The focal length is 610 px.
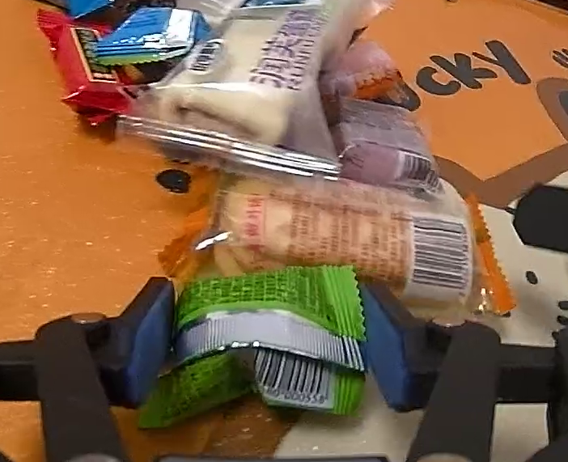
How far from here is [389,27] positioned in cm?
32.7

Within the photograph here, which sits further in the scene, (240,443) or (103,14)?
(103,14)

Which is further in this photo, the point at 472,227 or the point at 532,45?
the point at 532,45

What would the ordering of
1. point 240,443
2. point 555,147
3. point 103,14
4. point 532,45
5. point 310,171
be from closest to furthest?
point 240,443, point 310,171, point 103,14, point 555,147, point 532,45

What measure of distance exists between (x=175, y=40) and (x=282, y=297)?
11.5 cm

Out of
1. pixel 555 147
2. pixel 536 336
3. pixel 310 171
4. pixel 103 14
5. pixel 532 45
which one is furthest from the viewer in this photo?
pixel 532 45

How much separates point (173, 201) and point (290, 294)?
2.91 inches

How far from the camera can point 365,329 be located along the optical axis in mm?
137

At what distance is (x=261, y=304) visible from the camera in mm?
138

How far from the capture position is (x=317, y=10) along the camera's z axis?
193 mm

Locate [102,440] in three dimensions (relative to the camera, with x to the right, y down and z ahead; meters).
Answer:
(-0.022, 0.027, 0.070)

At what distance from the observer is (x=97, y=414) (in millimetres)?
75

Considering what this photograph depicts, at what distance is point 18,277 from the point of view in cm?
16.3

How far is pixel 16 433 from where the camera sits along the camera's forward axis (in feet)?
0.435

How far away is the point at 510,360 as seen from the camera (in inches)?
3.84

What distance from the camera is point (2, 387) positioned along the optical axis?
9.5 cm

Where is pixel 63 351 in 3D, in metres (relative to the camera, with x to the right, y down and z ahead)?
(-0.035, 0.020, 0.092)

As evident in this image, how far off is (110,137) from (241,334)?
111 millimetres

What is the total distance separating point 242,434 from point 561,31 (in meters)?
0.388

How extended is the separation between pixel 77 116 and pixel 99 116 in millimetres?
16

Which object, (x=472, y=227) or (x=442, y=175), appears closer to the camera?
(x=472, y=227)

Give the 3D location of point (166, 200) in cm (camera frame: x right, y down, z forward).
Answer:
(-3.9, -1.0, 19.8)

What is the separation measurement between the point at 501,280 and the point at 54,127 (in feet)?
0.538
